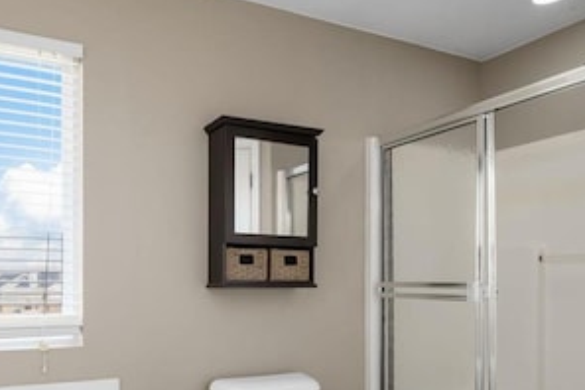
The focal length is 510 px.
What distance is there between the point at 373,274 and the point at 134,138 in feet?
4.61

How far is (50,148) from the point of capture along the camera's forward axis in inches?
75.9

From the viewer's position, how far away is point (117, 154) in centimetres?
204

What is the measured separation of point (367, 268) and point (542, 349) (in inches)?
35.2

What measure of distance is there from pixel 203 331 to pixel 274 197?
682 mm

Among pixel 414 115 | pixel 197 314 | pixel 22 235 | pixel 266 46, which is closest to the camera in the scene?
pixel 22 235

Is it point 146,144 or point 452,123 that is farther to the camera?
point 452,123

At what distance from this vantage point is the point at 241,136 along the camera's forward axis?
2.25 metres

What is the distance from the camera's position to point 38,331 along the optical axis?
5.79 ft

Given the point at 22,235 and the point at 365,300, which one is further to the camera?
the point at 365,300

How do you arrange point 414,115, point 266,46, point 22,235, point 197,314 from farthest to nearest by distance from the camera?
point 414,115 → point 266,46 → point 197,314 → point 22,235

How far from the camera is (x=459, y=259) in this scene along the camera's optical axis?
8.17ft

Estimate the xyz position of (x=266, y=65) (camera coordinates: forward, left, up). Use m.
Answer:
(2.57, 0.15, 0.59)

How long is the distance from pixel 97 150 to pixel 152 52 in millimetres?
510

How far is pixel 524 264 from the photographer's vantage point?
9.27 ft

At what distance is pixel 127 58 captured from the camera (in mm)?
2142

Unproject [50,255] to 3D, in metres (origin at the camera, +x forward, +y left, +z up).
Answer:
(1.86, 0.96, -0.23)

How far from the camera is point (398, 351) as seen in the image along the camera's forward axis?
104 inches

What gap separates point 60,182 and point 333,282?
142 centimetres

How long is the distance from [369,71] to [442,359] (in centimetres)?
151

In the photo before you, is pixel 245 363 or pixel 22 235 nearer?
pixel 22 235

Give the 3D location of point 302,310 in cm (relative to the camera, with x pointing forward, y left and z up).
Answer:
(249, -4, -57)

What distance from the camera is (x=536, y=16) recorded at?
2.97 metres
